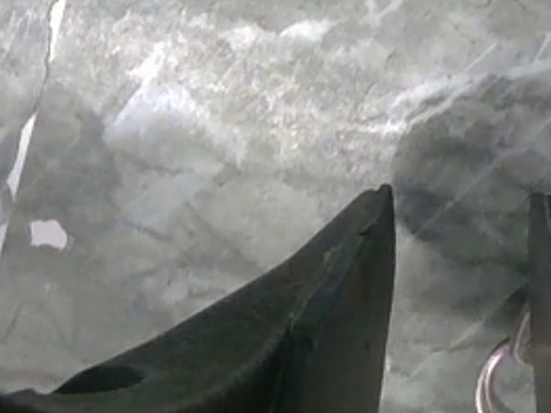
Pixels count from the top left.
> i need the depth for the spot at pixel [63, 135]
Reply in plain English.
Along the camera's viewing axis, the spot at pixel [63, 135] is 17.5 cm out.
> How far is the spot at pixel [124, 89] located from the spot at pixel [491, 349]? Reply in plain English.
distance from the spot at pixel [124, 89] to the spot at pixel [491, 349] is roughly 7.9 cm
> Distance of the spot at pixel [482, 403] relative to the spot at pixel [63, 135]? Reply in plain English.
The direct distance between the spot at pixel [63, 135] and the spot at pixel [482, 403] works out to 8.9 cm.
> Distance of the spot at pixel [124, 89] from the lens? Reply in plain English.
From where the picture was taken, the spot at pixel [124, 89] is about 16.7 cm away.
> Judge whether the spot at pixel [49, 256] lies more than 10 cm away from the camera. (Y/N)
Y
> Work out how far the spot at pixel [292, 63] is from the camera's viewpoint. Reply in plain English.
The distance from the camera to the spot at pixel [292, 63] is 15.4 cm.
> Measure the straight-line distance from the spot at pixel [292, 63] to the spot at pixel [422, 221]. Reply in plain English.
The real-world distance between the spot at pixel [292, 63] and the spot at pixel [422, 221] is approximately 3.5 cm.
